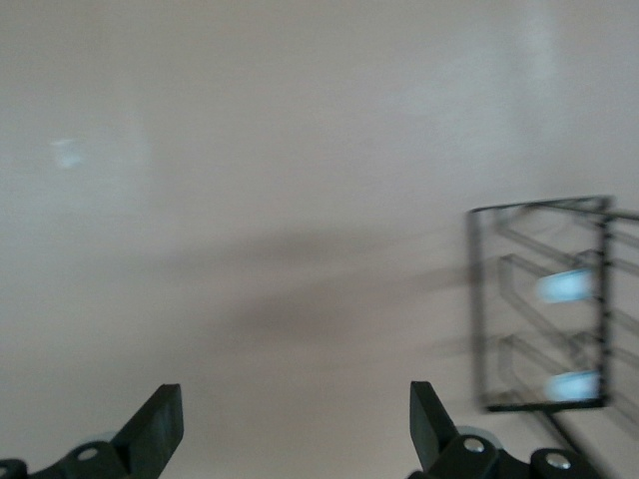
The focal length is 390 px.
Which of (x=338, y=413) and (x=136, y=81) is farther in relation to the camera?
(x=338, y=413)

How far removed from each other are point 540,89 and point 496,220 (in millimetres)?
133

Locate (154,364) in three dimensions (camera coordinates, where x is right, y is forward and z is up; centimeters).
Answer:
(-20.4, 46.7, -14.7)

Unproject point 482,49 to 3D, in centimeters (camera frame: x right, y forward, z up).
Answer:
(15.6, 37.3, 18.9)

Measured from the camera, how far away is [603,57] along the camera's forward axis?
364 mm

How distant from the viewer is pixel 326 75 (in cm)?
39.1

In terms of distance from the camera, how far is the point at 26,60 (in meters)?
0.418

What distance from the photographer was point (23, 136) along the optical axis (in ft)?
1.424

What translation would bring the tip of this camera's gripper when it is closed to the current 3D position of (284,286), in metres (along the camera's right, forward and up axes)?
(-0.033, 0.270, 0.014)

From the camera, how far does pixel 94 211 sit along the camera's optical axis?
0.441m

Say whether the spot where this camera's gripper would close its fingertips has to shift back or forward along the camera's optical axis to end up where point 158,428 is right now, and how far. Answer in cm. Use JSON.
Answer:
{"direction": "back", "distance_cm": 3.6}

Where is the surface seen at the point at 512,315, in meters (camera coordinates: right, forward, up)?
(0.204, 0.414, -0.077)

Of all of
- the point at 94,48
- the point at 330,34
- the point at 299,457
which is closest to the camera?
the point at 330,34

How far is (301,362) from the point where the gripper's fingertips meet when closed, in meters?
0.294

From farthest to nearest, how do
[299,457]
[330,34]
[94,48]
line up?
[299,457] → [94,48] → [330,34]

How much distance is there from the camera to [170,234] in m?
0.437

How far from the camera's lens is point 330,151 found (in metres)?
0.404

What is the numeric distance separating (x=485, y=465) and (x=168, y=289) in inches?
16.38

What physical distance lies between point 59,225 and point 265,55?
0.307 m

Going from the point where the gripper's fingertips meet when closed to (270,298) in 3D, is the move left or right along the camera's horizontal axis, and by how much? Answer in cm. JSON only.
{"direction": "left", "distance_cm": 4.9}

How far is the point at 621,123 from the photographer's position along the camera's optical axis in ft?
1.219

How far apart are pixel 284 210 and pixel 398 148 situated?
13.7cm

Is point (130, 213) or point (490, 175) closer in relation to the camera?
point (490, 175)

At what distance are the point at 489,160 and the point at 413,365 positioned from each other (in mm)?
236

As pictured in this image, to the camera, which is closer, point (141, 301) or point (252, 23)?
point (252, 23)

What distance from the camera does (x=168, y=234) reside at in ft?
1.434

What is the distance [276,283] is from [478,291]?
0.220 meters
